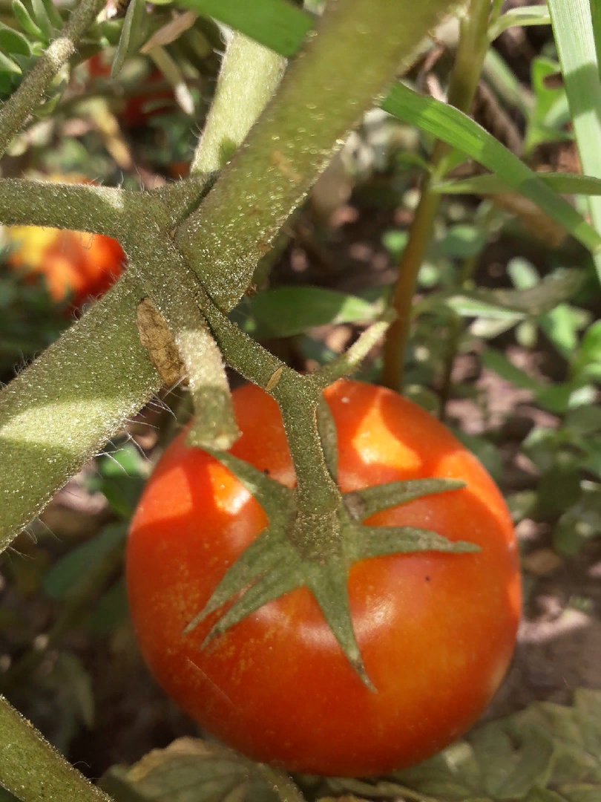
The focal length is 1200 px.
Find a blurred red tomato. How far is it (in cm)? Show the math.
Location: (66, 260)
Endpoints: (7, 239), (117, 278)
Apparent size = √((117 - 7)² + (278 - 239)²) = 117 px
Physical size ≈ 3.0 cm
Distance = focal length · physical size / apparent size = 1200 · 3.0 / 117 = 30.8 cm
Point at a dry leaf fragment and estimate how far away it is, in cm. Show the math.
Location: (159, 342)
Endpoints: (142, 300), (176, 383)
Apparent size = √((176 - 142)² + (383 - 300)²) = 90 px
Physical size ≈ 1.3 cm
Distance = focal length · physical size / apparent size = 1200 · 1.3 / 90 = 17.3 cm
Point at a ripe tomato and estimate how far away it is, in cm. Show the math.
Location: (290, 637)
Endpoints: (130, 560), (514, 633)
Apparent size = √((514 - 130)² + (633 - 560)²) = 391 px
Physical size ≈ 6.4 cm
Distance = focal length · physical size / apparent size = 1200 · 6.4 / 391 = 19.6 cm
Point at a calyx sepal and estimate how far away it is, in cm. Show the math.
Location: (317, 552)
Endpoints: (182, 633), (464, 484)
Apparent size = √((464 - 182)² + (633 - 484)²) = 319 px
Physical size ≈ 5.1 cm
Distance = focal length · physical size / apparent size = 1200 · 5.1 / 319 = 19.2 cm
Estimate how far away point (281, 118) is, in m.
0.14
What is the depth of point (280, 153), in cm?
14.6
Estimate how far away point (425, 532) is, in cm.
19.4
